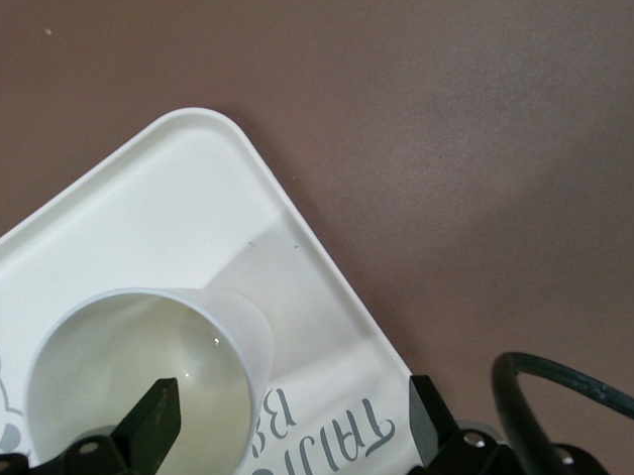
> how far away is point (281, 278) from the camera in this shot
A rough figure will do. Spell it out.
Two hundred four millimetres
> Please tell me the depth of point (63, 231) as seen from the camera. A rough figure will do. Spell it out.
Two hundred thirteen millimetres
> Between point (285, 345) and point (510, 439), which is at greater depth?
Point (285, 345)
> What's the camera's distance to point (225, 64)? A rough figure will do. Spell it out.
Two hundred eleven millimetres
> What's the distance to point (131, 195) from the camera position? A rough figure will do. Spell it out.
Two hundred eleven millimetres
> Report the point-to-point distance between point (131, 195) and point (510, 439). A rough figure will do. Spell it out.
Two hundred one millimetres
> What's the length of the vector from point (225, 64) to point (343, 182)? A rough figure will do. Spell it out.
Ninety-one millimetres
